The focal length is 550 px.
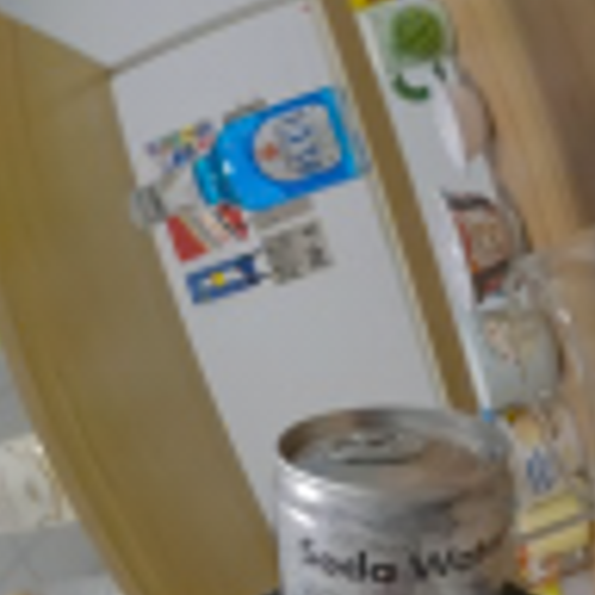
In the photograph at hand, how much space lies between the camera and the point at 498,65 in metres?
0.460

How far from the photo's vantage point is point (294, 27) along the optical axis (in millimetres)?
1913

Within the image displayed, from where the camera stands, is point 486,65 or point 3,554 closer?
point 486,65

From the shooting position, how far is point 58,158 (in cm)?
28.3

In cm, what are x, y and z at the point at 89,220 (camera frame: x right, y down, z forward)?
(-12.4, -4.6, 30.4)

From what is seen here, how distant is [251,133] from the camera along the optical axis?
0.651 feet

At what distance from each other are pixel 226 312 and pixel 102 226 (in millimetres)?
1811

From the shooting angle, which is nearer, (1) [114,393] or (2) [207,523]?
(1) [114,393]

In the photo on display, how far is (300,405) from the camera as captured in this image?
213.5cm

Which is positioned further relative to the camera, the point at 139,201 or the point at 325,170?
the point at 139,201

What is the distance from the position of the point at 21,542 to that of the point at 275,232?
1.591 m

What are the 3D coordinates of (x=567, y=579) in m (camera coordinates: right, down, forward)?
(0.377, 0.409, 0.633)

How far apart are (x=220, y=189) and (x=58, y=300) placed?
0.103m

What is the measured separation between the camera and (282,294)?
2076 mm

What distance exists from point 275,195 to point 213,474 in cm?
22.2

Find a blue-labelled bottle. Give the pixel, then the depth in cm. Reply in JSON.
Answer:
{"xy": [282, 145], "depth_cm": 19.5}

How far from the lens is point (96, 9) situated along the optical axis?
2.020 meters

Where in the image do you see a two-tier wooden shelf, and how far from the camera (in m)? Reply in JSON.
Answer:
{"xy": [71, 294], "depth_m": 0.261}

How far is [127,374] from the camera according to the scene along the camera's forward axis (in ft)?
0.961

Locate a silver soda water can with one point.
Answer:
(399, 591)
